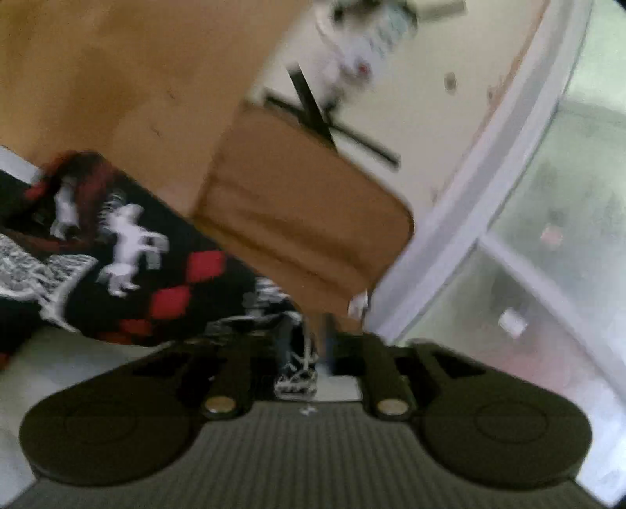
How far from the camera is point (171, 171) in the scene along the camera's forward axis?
1.003ft

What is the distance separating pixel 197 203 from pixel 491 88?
442mm

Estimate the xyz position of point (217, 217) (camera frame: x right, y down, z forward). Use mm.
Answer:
(-119, -59, 333)

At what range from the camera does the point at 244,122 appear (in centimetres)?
30.1

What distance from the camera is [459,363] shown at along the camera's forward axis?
7.4cm

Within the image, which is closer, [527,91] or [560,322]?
[560,322]

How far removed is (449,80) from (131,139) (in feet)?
1.40

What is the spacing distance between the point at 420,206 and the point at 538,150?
0.20 m

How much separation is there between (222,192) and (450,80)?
1.110ft

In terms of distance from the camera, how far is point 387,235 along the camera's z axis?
378 millimetres

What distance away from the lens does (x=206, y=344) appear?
8.6 cm

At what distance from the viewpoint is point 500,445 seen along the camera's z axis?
0.129ft

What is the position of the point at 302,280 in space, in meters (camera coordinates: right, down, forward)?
(-0.018, 0.020, 0.380)

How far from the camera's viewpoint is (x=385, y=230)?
1.230 feet

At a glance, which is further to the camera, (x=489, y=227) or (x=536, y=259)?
(x=489, y=227)

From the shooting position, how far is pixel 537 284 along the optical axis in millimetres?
247

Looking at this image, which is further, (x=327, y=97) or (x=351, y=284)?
(x=351, y=284)

